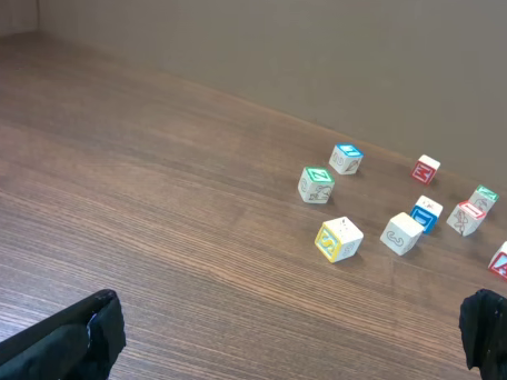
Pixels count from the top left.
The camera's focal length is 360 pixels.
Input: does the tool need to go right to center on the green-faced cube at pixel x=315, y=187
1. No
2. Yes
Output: 2.
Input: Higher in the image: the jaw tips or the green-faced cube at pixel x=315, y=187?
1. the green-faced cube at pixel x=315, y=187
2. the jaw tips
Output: 1.
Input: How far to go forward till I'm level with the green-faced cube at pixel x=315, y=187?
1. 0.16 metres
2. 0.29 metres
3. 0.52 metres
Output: 2.
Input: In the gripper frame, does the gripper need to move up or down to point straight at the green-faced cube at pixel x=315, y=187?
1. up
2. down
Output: 2.
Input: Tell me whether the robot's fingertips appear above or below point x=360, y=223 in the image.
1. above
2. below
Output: 2.
